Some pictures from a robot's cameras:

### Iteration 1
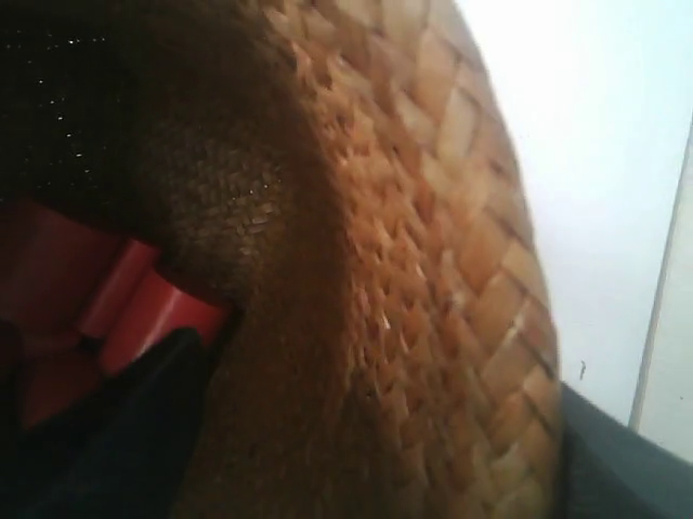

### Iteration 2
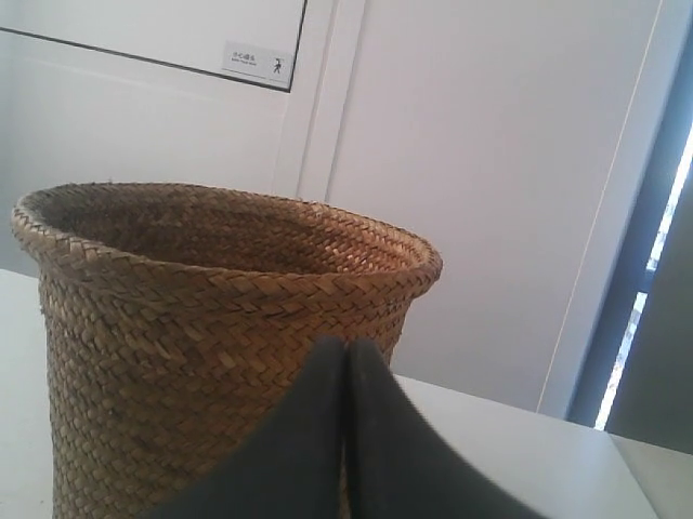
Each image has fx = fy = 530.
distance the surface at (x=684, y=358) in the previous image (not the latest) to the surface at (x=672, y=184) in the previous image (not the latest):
136 mm
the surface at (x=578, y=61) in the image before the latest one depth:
410 mm
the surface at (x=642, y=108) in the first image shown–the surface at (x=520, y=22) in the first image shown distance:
122 mm
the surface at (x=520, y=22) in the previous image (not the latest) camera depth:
397 mm
